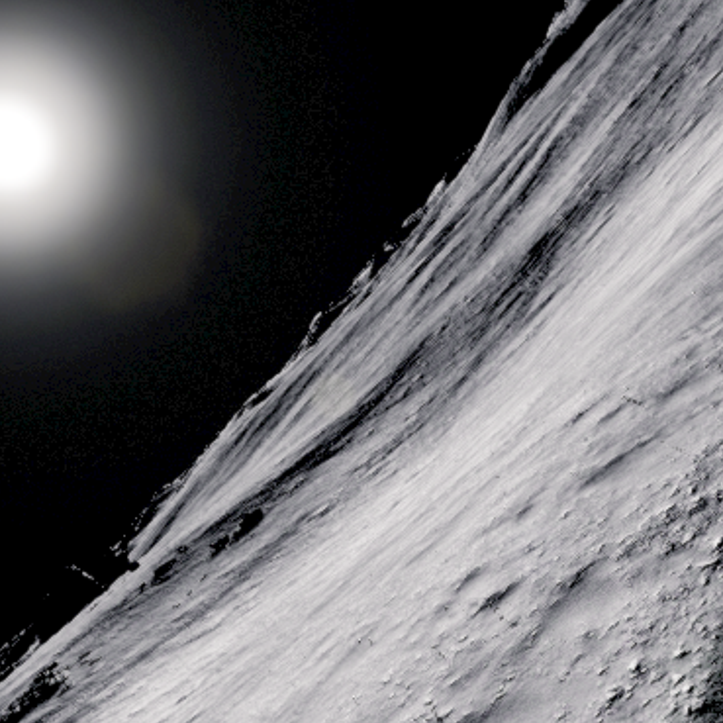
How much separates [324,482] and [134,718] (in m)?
21.4

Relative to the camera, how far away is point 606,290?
23.0 metres

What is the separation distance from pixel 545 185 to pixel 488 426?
51354 millimetres

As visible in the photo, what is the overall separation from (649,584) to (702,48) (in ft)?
174

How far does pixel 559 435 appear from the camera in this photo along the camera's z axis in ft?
34.0

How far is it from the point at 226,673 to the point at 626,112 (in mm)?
55723

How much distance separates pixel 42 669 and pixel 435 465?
35.5 m

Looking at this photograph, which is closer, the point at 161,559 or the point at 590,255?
the point at 590,255

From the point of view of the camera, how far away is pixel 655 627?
427cm

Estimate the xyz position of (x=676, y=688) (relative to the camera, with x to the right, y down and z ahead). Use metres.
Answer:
(2.03, 2.10, 3.59)

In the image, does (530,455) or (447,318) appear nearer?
(530,455)

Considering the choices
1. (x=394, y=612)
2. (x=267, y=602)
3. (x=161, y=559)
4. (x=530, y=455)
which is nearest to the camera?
(x=394, y=612)

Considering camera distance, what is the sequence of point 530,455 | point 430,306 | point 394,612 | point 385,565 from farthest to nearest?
point 430,306
point 385,565
point 530,455
point 394,612

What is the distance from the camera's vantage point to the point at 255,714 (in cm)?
944

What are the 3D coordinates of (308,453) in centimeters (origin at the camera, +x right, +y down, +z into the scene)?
(-416, 775, 5098)

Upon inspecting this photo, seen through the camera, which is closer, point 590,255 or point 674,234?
point 674,234

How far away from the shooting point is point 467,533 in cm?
936

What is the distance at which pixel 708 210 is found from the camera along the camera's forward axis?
18.8m

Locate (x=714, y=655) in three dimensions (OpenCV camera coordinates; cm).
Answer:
(231, 192, 366)

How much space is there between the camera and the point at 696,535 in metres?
4.99

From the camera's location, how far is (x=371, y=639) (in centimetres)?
830

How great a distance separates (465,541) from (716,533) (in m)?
4.65

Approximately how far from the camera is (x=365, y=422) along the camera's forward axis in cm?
4655
